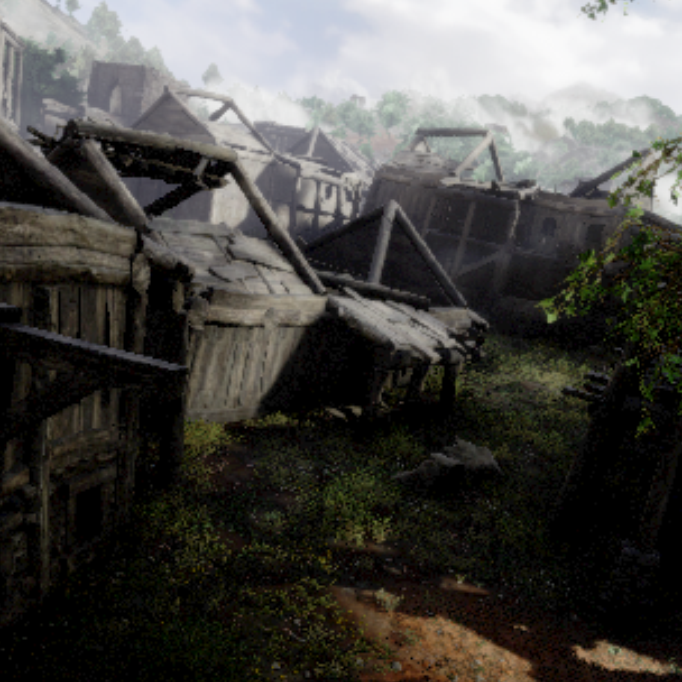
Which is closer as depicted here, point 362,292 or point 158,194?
point 362,292

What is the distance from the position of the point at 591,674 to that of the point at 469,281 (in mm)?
31498

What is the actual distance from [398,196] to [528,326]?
1227 centimetres

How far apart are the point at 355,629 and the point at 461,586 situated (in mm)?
2594

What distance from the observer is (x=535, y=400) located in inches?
1000

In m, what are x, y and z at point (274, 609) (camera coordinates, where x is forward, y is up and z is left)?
(10.22, -3.91, 0.96)

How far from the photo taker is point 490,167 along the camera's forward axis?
3123 inches

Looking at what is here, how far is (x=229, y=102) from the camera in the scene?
161 ft

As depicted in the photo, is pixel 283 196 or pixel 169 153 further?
pixel 283 196

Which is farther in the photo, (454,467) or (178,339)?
(454,467)

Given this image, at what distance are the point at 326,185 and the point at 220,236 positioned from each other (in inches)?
1372

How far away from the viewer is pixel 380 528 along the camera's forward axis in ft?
42.7

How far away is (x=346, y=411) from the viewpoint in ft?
66.0

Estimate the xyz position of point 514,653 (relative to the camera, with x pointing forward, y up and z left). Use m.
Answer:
(10.27, -4.60, -2.56)

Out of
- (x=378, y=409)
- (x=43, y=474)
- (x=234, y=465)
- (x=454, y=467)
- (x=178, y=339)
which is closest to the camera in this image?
(x=43, y=474)

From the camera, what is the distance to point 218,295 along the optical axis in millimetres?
16541

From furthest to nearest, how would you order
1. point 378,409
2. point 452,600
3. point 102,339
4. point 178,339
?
1. point 378,409
2. point 178,339
3. point 452,600
4. point 102,339

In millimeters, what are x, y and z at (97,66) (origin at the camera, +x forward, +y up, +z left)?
(63234, 23468, 20871)

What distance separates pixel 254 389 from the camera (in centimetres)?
1838

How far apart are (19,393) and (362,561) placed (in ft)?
20.6

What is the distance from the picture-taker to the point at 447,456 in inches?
695

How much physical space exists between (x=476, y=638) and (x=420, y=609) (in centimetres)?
97

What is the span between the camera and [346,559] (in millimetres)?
12104
